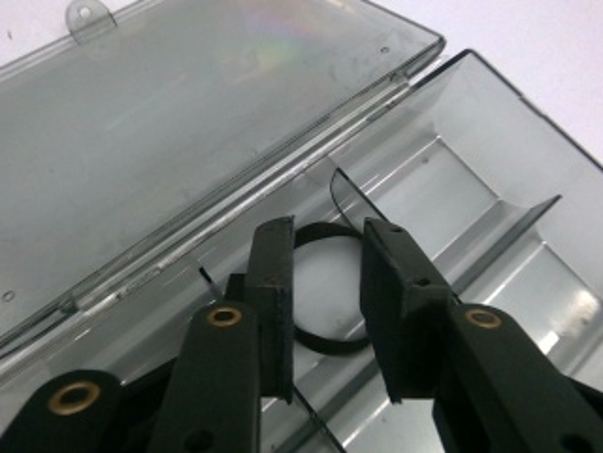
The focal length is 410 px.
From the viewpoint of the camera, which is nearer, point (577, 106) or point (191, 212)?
point (191, 212)

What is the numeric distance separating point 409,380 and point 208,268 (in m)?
0.085

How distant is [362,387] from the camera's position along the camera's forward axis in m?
0.144

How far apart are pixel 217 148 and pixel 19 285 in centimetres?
8.3

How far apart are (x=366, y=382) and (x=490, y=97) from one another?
112 millimetres

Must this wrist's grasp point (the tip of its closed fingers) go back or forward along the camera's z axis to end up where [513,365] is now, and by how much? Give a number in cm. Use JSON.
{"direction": "back", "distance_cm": 5.5}

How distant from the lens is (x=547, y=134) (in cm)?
14.2

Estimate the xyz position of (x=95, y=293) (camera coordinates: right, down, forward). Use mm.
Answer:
(-54, 17, 105)

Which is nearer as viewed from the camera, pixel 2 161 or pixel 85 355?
pixel 85 355

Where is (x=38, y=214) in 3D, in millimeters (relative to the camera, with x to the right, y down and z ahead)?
(-96, -4, 146)

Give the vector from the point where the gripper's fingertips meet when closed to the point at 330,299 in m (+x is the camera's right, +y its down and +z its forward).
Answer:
(0.004, 0.019, 0.038)

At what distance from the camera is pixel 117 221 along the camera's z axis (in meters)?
0.147

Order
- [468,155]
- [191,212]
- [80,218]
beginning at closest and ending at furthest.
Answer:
[191,212] < [80,218] < [468,155]

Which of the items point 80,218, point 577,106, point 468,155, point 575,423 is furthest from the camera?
point 577,106

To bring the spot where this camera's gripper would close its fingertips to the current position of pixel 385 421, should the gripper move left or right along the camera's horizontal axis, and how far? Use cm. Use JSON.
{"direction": "right", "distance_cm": 2.2}

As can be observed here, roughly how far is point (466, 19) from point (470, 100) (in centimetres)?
8.6

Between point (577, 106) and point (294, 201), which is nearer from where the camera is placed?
point (294, 201)

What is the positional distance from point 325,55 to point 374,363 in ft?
0.413

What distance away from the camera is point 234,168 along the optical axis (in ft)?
0.523

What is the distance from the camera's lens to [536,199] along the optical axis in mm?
161

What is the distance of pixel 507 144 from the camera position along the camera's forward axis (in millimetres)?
156

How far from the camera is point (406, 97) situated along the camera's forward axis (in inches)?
5.46

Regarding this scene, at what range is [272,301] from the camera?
0.075m

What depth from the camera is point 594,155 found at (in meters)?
0.195

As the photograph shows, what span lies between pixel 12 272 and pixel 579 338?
0.203 m

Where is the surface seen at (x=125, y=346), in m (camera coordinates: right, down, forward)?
(-0.059, 0.040, 0.136)

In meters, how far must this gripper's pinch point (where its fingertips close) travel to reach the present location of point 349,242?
0.047
